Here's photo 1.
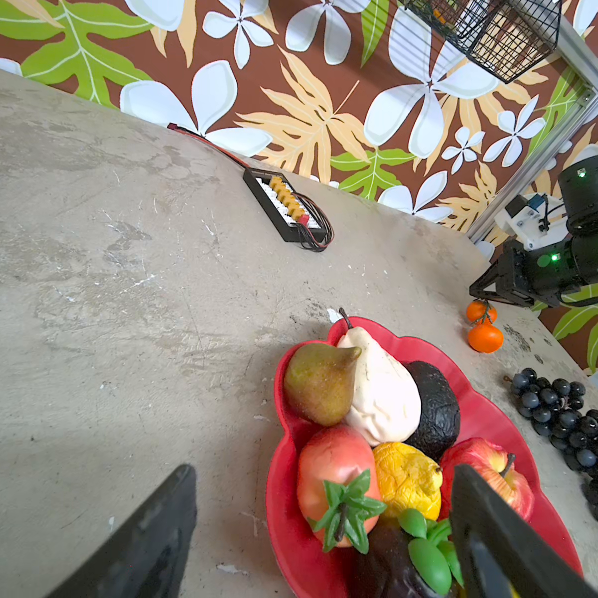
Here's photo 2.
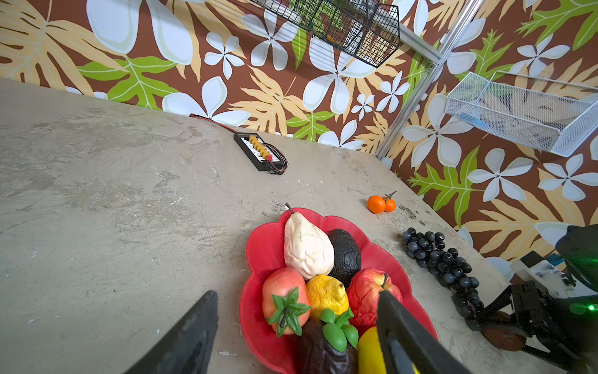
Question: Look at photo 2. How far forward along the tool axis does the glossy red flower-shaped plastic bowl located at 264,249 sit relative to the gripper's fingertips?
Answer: Looking down the gripper's axis, the fingertips are behind the glossy red flower-shaped plastic bowl located at 264,249 by 153mm.

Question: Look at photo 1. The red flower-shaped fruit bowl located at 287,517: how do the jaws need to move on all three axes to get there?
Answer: The hand-frame displacement from the fingertips to the red flower-shaped fruit bowl located at 287,517 is 19mm to the left, 100mm down and 55mm forward.

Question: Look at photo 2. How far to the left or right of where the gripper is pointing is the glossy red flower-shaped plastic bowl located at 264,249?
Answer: Measured sideways from the fingers, the position of the glossy red flower-shaped plastic bowl located at 264,249 is 43mm to the left.

